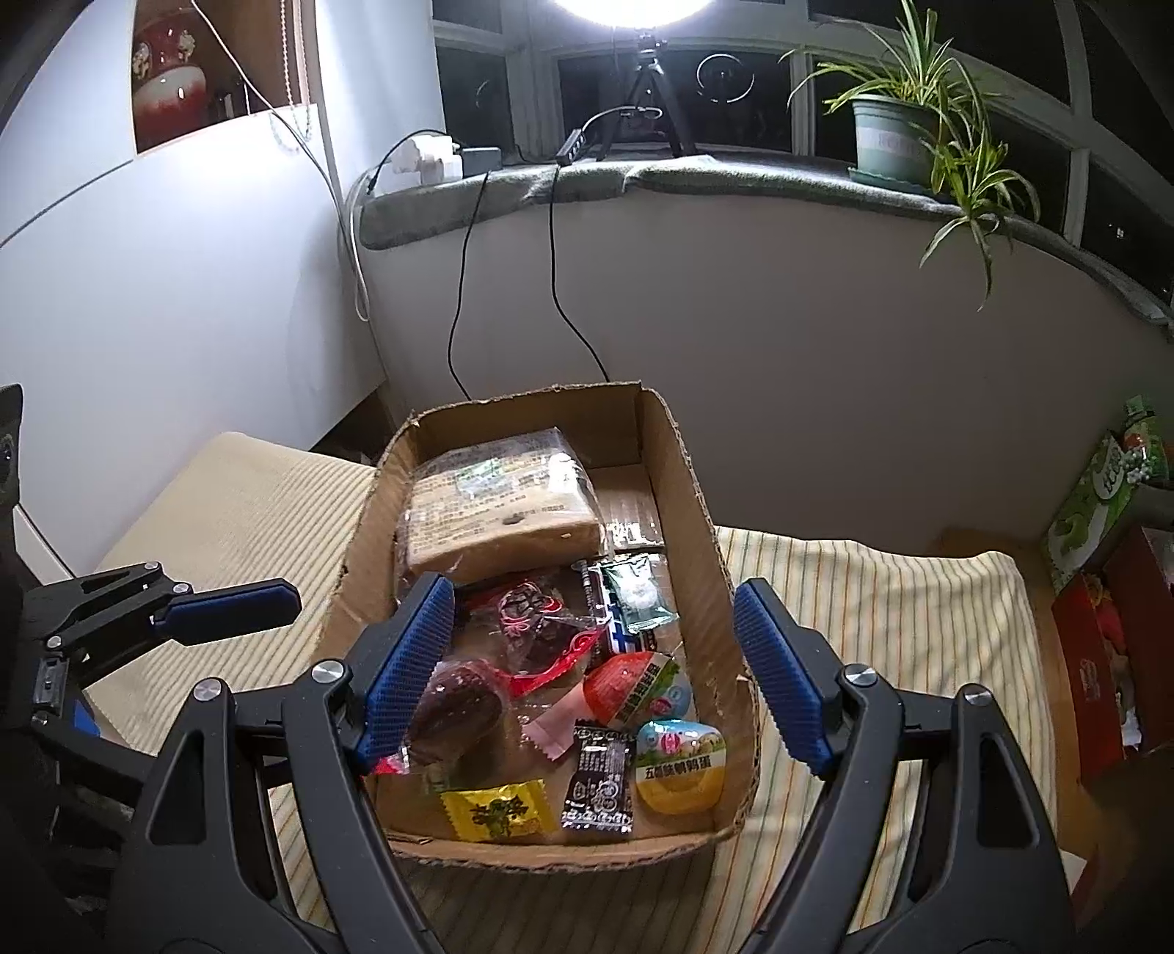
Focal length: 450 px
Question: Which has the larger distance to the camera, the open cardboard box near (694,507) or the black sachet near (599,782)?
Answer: the open cardboard box

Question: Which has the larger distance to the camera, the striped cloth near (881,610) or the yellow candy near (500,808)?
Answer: the striped cloth

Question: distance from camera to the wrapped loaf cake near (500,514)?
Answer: 23.2 cm

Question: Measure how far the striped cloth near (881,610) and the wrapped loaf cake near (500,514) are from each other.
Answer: 21.9 cm

